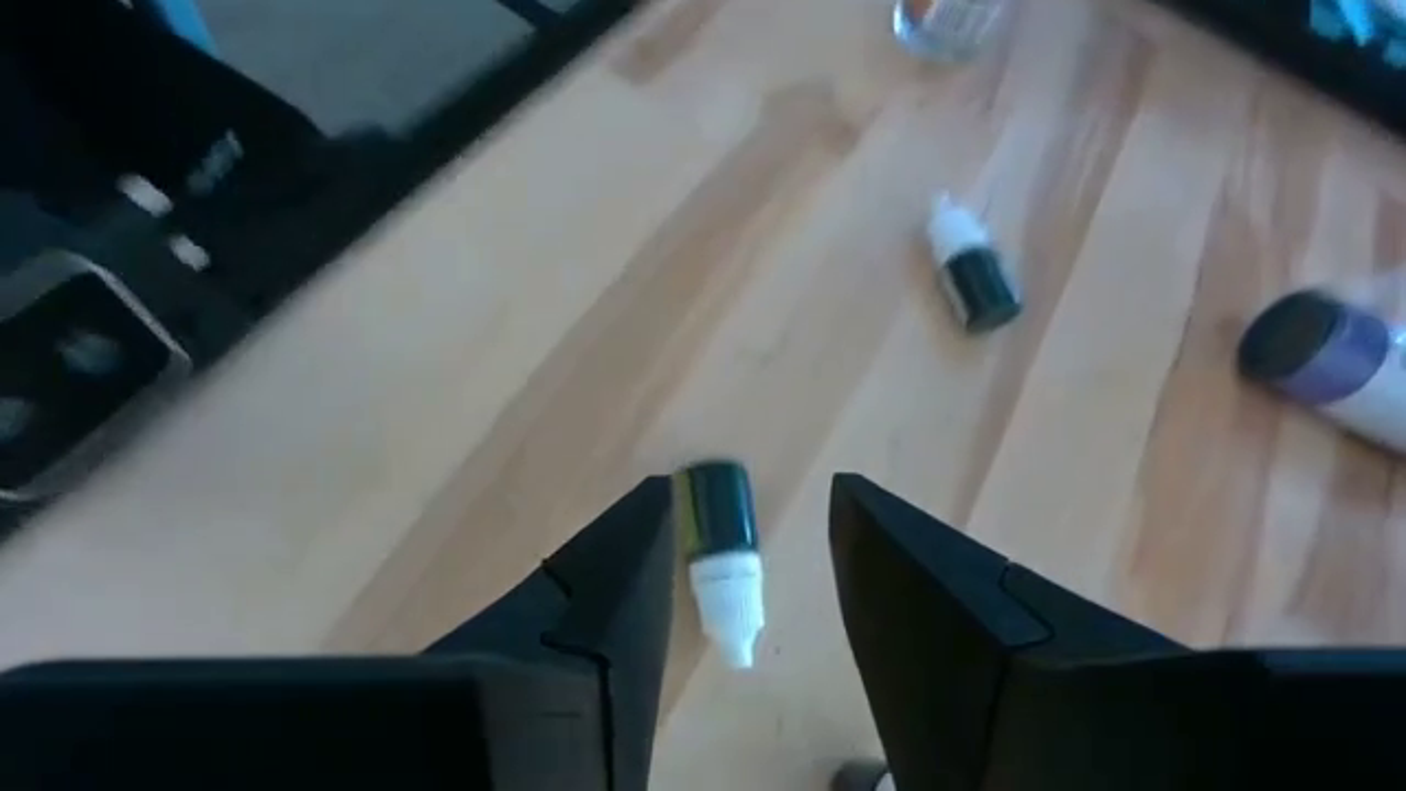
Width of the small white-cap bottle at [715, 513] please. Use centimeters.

1.7 centimeters.

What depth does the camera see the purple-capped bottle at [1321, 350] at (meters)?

0.226 meters.

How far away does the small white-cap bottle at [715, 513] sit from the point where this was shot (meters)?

0.170 meters.

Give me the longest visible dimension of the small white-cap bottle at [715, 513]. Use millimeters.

47 millimeters.

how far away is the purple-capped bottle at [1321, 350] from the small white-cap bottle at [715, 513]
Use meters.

0.207 meters.

